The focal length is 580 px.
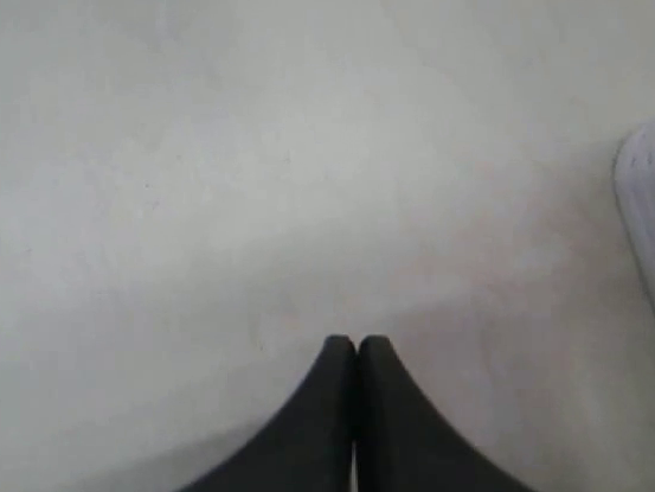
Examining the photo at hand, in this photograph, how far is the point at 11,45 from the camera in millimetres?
147

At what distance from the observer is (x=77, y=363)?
0.150 meters

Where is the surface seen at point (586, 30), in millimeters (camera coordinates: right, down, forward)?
(68, -57, 153)

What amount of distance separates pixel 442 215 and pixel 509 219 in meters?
0.018

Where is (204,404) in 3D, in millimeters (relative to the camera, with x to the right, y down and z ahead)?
(-32, 41, 152)

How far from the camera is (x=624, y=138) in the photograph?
15.4 cm

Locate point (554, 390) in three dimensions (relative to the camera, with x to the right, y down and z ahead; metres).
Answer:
(0.060, 0.038, 0.155)

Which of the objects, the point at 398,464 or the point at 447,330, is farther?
the point at 447,330

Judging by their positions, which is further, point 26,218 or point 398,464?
point 26,218

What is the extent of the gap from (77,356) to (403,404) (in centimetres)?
9.7

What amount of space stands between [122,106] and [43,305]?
54 millimetres

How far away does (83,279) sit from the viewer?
0.491 feet

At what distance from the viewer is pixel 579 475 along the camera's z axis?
0.511 ft

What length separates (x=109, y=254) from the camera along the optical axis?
5.90 inches

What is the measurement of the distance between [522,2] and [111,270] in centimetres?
12.7

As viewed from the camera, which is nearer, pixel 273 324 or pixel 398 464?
pixel 398 464

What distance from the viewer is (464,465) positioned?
0.072m

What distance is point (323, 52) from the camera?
15.0cm

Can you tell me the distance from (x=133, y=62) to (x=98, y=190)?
0.110 feet

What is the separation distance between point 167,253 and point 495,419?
96 mm

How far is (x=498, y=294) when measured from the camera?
154mm
